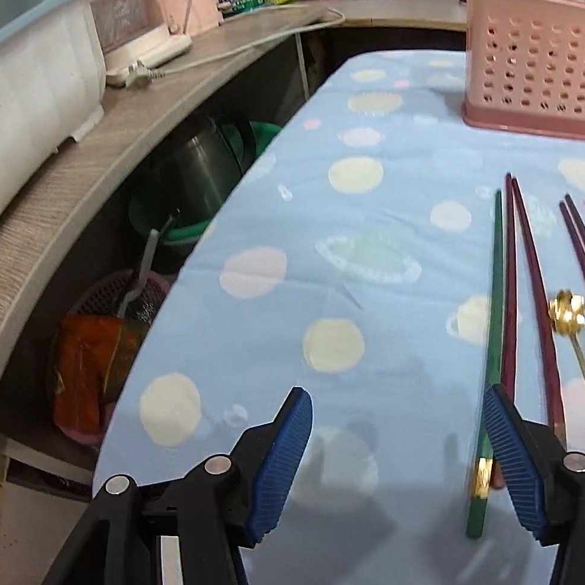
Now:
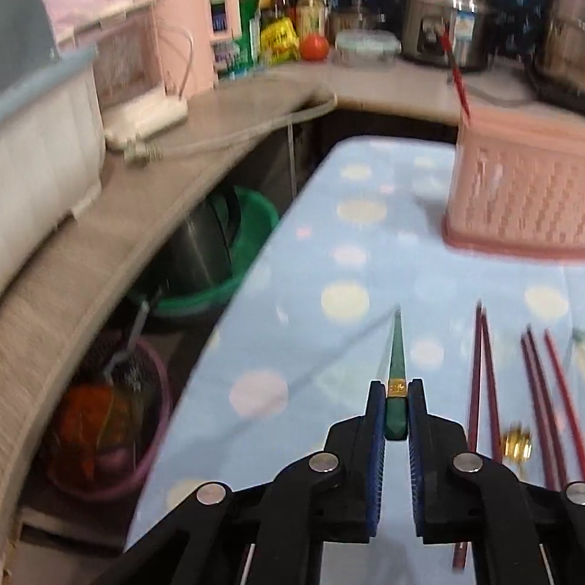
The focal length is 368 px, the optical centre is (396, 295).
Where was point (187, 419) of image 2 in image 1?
[173, 308]
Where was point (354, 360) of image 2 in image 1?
[366, 227]
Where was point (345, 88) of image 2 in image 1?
[353, 11]
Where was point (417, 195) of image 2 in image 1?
[433, 88]
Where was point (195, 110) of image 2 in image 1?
[199, 43]
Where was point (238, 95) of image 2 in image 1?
[243, 26]
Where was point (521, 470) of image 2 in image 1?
[576, 344]
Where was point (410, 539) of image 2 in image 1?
[436, 437]
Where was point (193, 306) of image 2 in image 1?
hidden
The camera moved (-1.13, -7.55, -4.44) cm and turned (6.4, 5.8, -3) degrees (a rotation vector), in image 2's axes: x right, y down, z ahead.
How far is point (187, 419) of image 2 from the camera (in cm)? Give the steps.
In image 1: (173, 308)
Lens distortion: too large to triangulate
Depth by eye ~ 25.1 cm
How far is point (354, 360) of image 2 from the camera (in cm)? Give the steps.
In image 1: (366, 227)
Lens distortion: small
Without the rotation = (366, 227) rotated by (-6.4, -5.8, 3) degrees = (331, 266)
Disparity in y = 266 - 360 = -94 px
Pixels from centre = 266 - 295 = -29 px
Depth = (focal length * move down - pixels from centre * move ahead) / disparity = (368 * (-7.55) - (-29) * (-4.44)) / (-94) = (-2778.4 - 128.76) / (-94) = -2907.16 / (-94) = 30.9 cm
